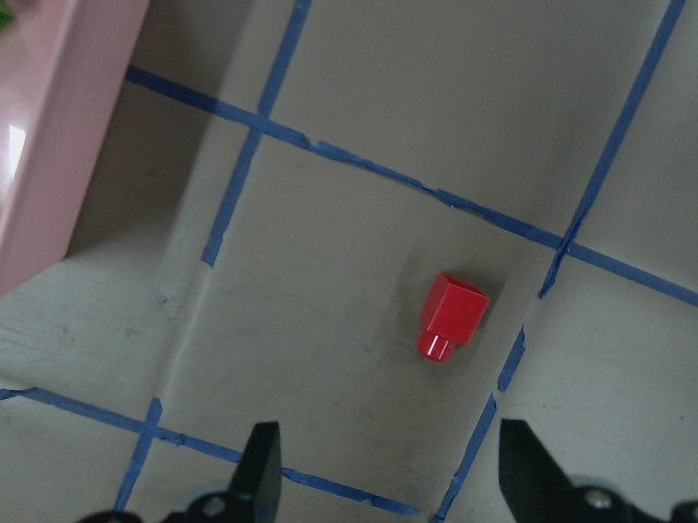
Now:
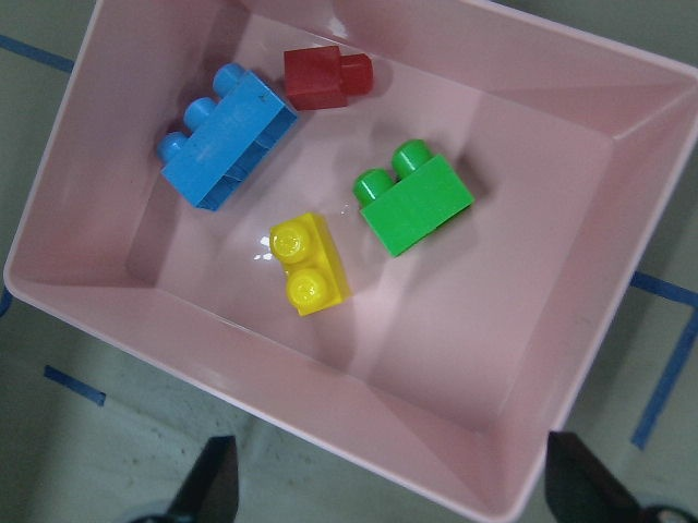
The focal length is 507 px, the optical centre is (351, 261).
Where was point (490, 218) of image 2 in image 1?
[36, 29]
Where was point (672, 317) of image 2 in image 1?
[226, 135]
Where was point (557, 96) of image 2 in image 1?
out of view
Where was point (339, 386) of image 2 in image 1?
out of view
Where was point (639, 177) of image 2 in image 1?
out of view
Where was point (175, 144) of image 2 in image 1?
out of view
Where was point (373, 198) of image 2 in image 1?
out of view
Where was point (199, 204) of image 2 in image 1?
out of view
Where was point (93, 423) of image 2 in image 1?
out of view
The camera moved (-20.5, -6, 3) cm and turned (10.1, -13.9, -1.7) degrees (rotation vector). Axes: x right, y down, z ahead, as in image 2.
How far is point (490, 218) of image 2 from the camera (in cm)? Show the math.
Match in image 1: (36, 29)
Lens distortion: small
With the camera's turn undone = (36, 29) rotated by (-10.1, 13.9, 1.7) degrees = (204, 142)
Parallax in x = 204 - 490 = -286 px
Pixels from centre = 204 - 351 = -147 px
Depth = (focal length * move right - pixels from centre * move ahead) / parallax = (507 * (-20.5) - (-147) * 3) / (-286) = (-10393.5 - (-441)) / (-286) = -9952.5 / (-286) = 34.8 cm
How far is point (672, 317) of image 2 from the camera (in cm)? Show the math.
Match in image 1: (226, 135)
Lens distortion: small
With the camera's turn undone = (226, 135) rotated by (-10.1, 13.9, 1.7) degrees = (356, 228)
Parallax in x = 356 - 672 = -316 px
Pixels from centre = 356 - 351 = 5 px
Depth = (focal length * move right - pixels from centre * move ahead) / parallax = (507 * (-20.5) - 5 * 3) / (-316) = (-10393.5 - 15) / (-316) = -10408.5 / (-316) = 32.9 cm
